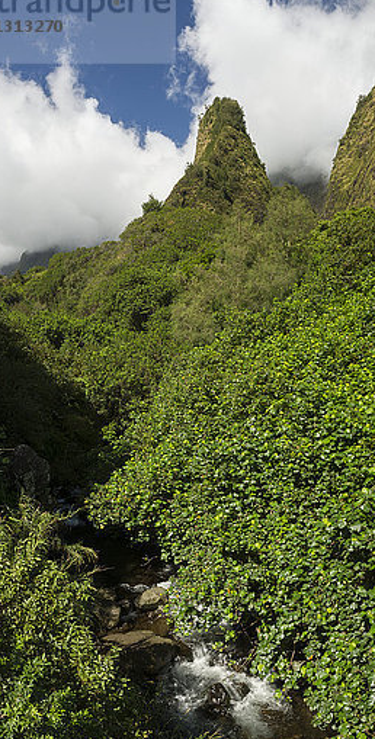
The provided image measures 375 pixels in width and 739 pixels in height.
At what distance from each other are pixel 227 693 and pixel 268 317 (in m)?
16.2

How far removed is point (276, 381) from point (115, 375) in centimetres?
1762

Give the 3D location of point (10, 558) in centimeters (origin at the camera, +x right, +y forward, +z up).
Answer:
(-336, 784, -360)

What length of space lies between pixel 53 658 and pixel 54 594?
4.49 feet

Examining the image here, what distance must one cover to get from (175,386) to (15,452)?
23.2ft

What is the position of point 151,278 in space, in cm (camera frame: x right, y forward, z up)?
(-387, 4645, 984)

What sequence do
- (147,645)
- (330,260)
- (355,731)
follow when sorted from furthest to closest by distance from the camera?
(330,260)
(147,645)
(355,731)

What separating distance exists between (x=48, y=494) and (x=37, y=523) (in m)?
8.07

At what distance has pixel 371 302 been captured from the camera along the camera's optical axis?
17.2 m

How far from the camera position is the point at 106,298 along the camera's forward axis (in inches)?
1816

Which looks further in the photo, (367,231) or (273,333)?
(367,231)

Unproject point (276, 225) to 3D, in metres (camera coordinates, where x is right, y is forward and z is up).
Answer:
(7.91, 38.72, 12.72)

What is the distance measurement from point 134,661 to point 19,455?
9.19 meters

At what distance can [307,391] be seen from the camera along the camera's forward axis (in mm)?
12069

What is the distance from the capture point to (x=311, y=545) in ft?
26.6

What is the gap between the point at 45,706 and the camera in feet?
16.8

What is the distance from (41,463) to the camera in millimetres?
17621

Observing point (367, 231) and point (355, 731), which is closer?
point (355, 731)

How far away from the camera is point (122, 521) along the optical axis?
1409 centimetres

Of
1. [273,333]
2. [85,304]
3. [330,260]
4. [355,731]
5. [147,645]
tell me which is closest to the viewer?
[355,731]

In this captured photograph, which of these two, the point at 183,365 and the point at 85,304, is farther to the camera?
the point at 85,304

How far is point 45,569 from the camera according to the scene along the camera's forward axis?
7581 millimetres

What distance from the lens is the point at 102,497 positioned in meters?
14.7
